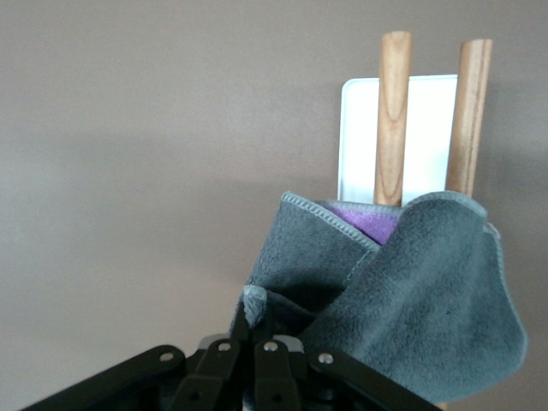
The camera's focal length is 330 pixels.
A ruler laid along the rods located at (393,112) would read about 9 centimeters.
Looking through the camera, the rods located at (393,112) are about 16 centimeters away.
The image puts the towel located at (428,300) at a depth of 17 centimeters.
